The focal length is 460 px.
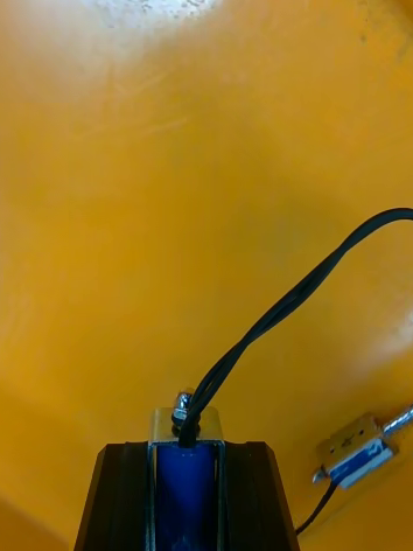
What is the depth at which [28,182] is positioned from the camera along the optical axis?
16.7 centimetres

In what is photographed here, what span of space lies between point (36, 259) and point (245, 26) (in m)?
0.12

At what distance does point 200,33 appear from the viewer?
5.91 inches

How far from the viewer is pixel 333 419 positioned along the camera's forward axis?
0.21 m

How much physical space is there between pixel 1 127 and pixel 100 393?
11.7 cm

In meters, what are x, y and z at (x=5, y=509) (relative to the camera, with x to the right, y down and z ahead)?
(-0.097, 0.112, 0.223)

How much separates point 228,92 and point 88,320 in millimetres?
105

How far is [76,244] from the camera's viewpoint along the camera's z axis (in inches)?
6.94

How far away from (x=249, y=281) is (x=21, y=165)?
98mm

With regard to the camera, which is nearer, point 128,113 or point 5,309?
point 128,113

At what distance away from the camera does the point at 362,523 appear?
22.3cm

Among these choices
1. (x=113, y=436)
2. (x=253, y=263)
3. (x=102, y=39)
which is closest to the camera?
(x=102, y=39)

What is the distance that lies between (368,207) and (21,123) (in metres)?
0.13

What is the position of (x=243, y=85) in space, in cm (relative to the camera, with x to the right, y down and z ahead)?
(1.3, -6.7, 15.7)

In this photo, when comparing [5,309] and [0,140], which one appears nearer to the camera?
[0,140]

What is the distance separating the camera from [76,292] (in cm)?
18.4

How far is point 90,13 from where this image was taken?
0.479ft

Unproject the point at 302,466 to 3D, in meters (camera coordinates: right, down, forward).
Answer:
(0.045, 0.088, 0.221)

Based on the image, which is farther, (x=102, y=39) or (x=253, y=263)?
(x=253, y=263)

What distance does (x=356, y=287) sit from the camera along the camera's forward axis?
0.619ft

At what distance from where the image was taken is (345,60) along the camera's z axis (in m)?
0.16

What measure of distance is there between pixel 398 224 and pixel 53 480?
0.628 ft

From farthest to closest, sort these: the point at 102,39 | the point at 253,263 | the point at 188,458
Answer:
the point at 253,263 > the point at 102,39 > the point at 188,458
